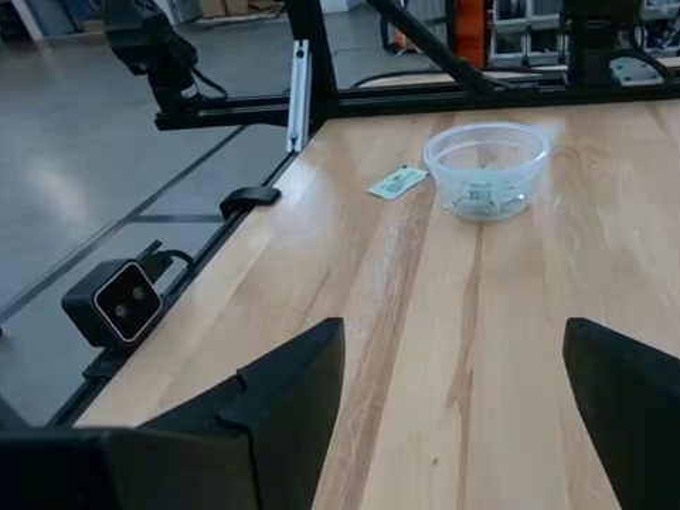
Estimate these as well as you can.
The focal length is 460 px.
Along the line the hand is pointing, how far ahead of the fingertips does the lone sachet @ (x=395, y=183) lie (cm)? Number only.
36.3

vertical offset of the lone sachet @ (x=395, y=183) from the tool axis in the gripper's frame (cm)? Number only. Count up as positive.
-3.7

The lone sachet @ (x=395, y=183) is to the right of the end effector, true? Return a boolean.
false

